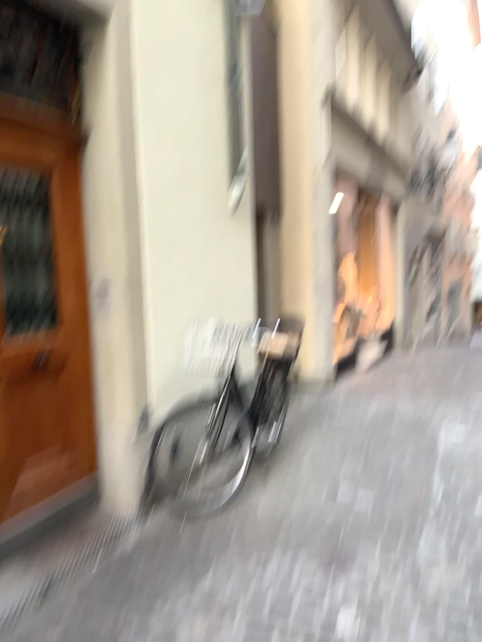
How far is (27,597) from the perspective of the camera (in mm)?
2379

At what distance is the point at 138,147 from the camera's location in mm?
3102

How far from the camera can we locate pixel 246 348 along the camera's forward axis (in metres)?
4.58

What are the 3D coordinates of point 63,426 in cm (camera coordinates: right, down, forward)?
(-102, 61, 306)

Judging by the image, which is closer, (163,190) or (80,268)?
(80,268)

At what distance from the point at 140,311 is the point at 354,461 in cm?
208

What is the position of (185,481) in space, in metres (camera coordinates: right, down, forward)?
(-0.39, 1.14, 3.75)

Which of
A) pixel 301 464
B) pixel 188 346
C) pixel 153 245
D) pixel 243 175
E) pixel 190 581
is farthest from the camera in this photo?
pixel 243 175

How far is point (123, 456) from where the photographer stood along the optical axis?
313cm

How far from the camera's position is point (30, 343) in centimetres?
283

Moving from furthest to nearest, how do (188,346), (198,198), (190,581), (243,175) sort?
(243,175), (198,198), (188,346), (190,581)

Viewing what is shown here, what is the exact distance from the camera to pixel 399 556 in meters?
2.80

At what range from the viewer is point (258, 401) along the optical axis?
441 cm

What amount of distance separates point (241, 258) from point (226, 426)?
4.65 ft

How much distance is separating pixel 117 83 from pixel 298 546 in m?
2.73

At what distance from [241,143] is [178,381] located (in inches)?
83.2

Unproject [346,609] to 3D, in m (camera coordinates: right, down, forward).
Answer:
(0.46, 1.28, 2.37)

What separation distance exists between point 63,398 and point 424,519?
224cm

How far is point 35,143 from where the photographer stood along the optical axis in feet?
8.99

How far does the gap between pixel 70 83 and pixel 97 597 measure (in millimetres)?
2678

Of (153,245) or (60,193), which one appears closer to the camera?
(60,193)

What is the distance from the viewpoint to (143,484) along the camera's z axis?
3227mm

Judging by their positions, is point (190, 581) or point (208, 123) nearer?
point (190, 581)
